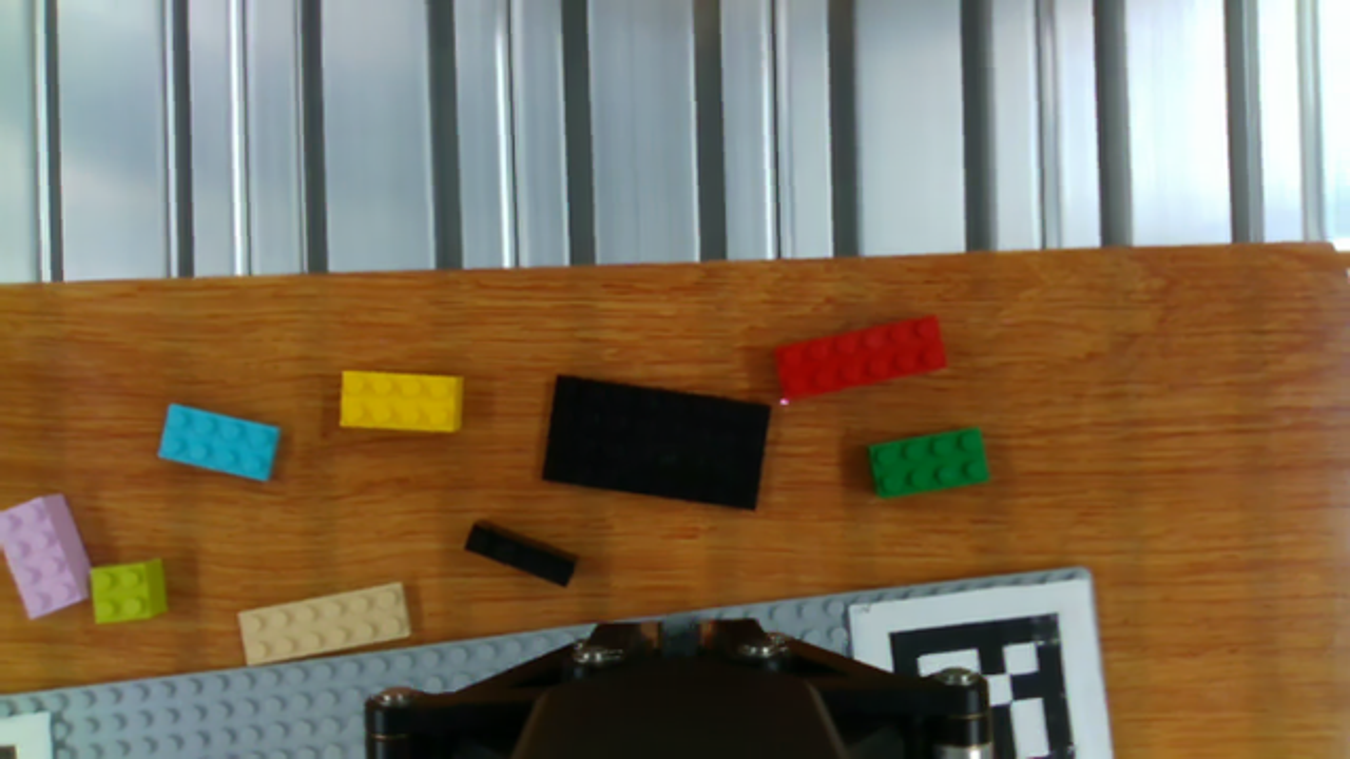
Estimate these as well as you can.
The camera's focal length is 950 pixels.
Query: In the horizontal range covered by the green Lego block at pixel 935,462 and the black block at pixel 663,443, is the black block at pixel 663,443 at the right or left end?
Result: left
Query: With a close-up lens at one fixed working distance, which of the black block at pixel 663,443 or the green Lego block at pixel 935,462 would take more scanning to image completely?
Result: the black block
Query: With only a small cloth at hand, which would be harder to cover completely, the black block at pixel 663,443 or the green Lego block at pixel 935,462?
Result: the black block
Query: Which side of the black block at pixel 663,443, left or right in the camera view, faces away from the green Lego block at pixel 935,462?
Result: left
